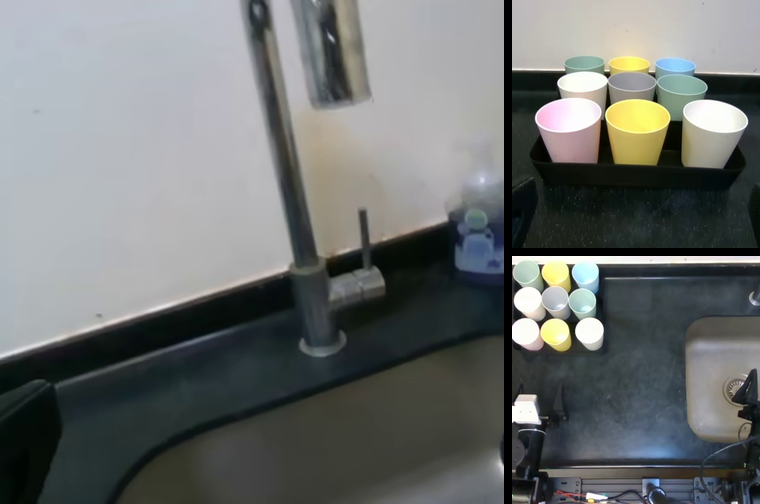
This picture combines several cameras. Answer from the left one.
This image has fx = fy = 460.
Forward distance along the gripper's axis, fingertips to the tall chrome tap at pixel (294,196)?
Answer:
About 32.6cm
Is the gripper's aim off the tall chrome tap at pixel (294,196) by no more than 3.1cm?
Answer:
No
